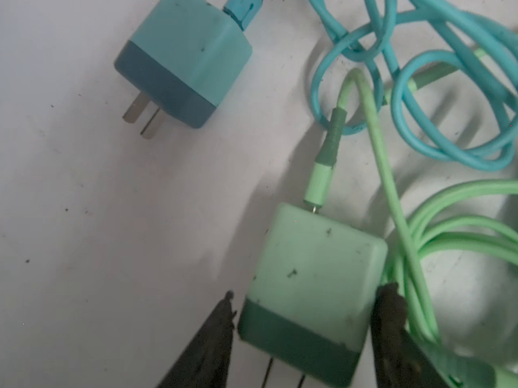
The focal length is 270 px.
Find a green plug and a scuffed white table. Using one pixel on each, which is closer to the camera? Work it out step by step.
Green plug: at (315, 268), depth ≈ 8.8 cm
Scuffed white table: at (39, 214), depth ≈ 14.8 cm
Compare the depths: 8.8 < 14.8
Closer to the camera: green plug
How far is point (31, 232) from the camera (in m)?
0.147
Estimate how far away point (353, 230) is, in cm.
9.0
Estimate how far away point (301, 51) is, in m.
0.129
